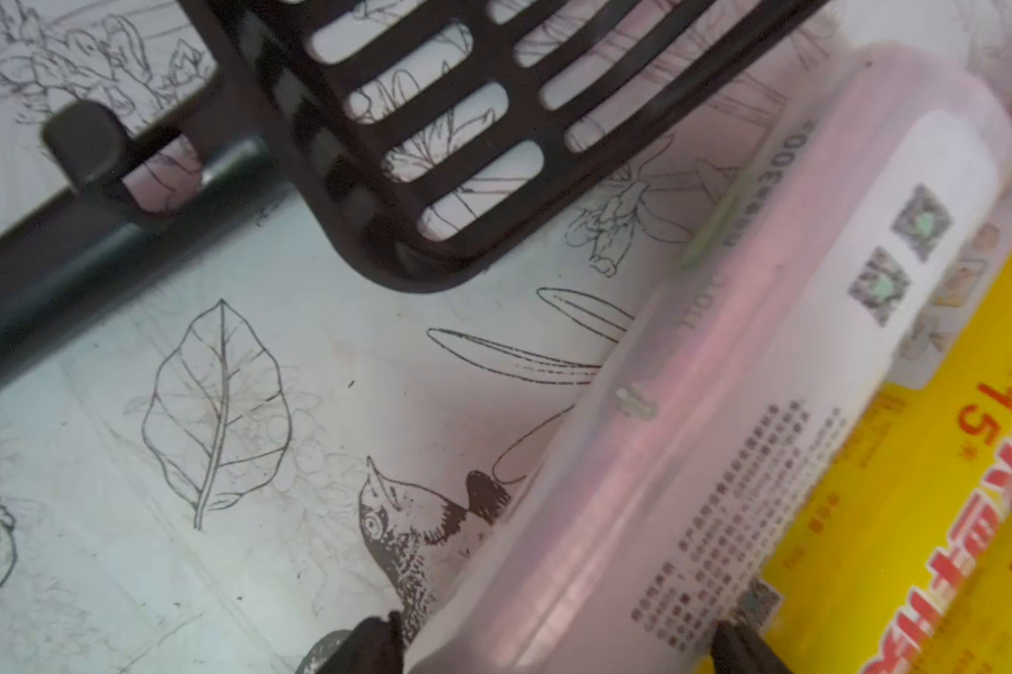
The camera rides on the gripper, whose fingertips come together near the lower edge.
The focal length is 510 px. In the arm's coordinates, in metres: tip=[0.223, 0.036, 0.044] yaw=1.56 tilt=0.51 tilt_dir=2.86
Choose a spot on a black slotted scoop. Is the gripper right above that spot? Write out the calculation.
Black slotted scoop: at (272, 126)
Where the gripper would land: (560, 649)
Gap right in the picture ≈ -0.055 m
Gap up in the picture ≈ 0.093 m
Picture right, in the arm's axes = (cos(yaw), sin(yaw)) = (cos(1.56), sin(1.56)) = (0.011, 1.000)
Picture up, in the arm's axes = (-sin(yaw), cos(yaw)) = (-1.000, 0.011)
Move = gap right × picture right + gap up × picture up = -0.055 × (0.011, 1.000) + 0.093 × (-1.000, 0.011) = (-0.094, -0.054) m
Target = tip + move = (0.223, 0.036) + (-0.094, -0.054) = (0.129, -0.018) m
Distance to move = √((-0.094)² + (-0.054)²) = 0.108 m
Lined up (within 0.02 m)? 0.108 ≥ 0.02, so no
